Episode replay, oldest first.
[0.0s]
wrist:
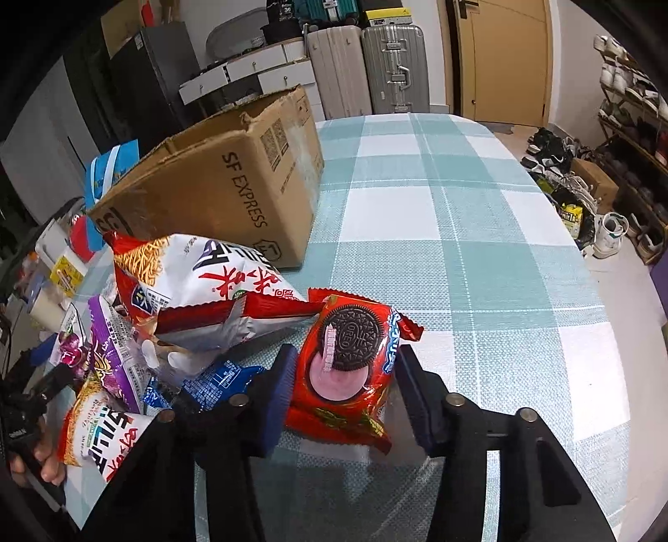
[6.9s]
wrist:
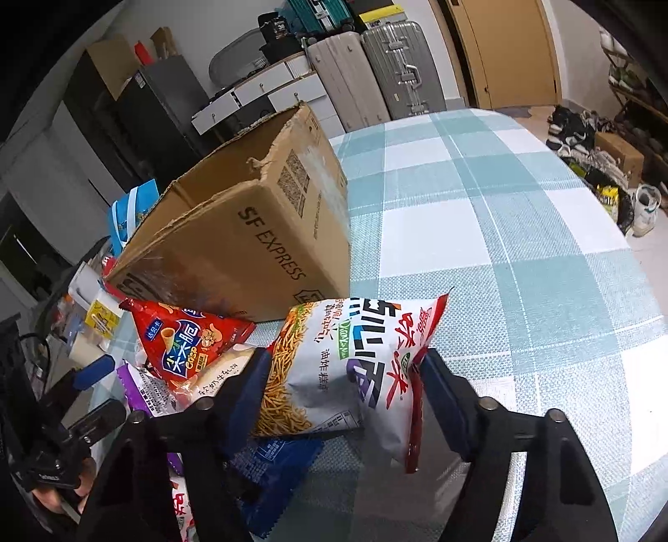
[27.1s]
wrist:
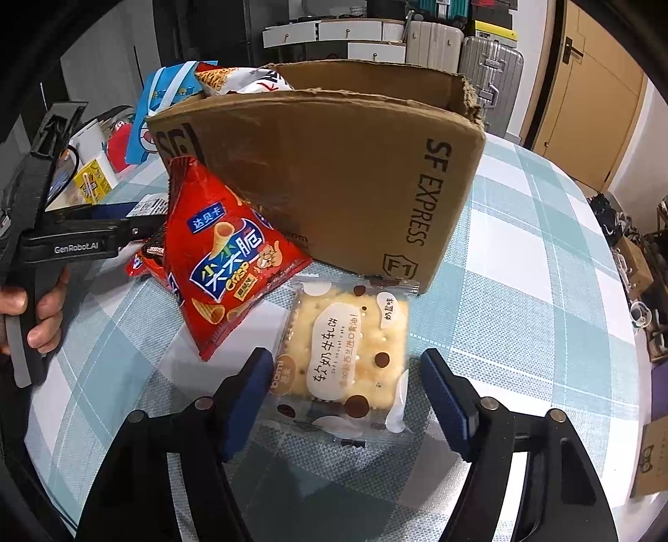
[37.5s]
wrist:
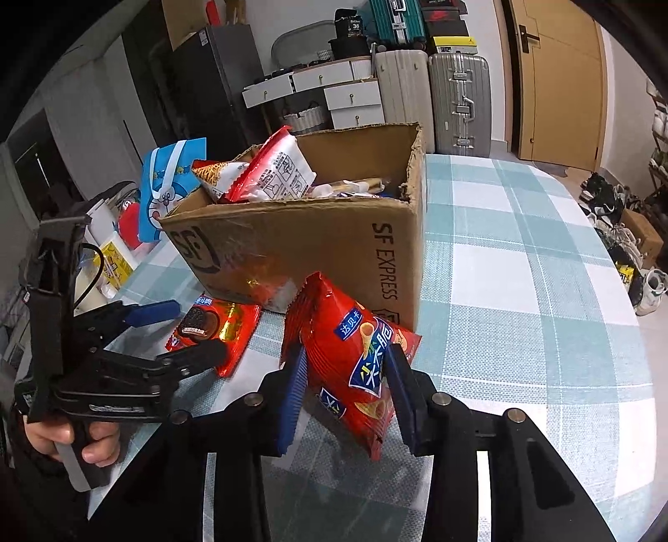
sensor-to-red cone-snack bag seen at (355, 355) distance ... 11.4 centimetres
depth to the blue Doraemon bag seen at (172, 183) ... 51.4 centimetres
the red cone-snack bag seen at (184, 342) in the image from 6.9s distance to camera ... 15.9 centimetres
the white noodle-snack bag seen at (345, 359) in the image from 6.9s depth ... 10.3 centimetres
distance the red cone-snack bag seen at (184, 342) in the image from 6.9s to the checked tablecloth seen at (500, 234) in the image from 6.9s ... 25.7 centimetres
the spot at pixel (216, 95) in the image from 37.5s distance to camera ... 149.9 centimetres
